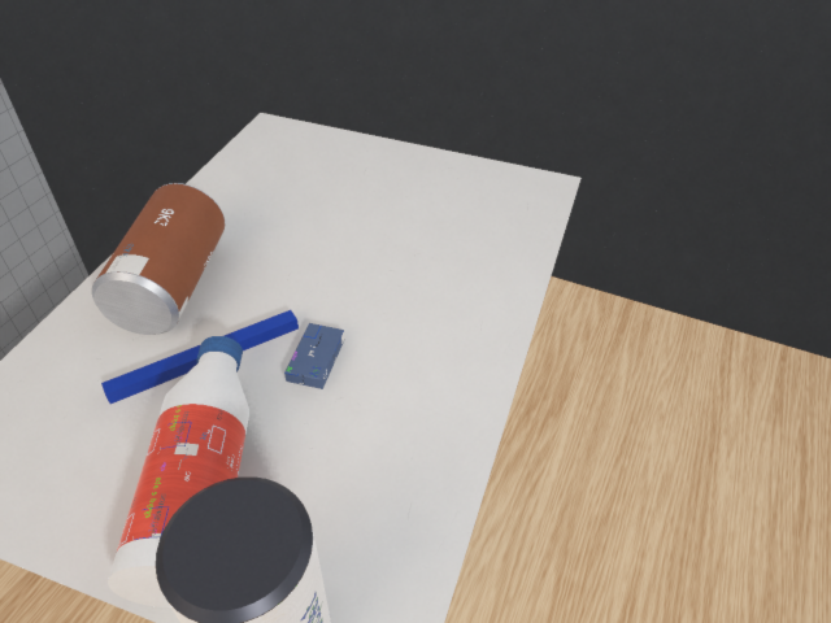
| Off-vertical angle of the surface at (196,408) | 83 degrees |
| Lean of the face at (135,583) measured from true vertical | 0 degrees |
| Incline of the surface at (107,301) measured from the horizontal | 90 degrees |
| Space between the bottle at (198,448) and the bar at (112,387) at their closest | 1.3 centimetres |
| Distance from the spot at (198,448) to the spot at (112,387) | 12.5 centimetres |
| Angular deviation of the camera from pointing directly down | 45 degrees |
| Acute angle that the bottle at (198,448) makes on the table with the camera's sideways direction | 89 degrees |
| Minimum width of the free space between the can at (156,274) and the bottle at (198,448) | 4.4 centimetres |
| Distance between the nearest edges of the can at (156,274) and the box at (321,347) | 9.4 centimetres |
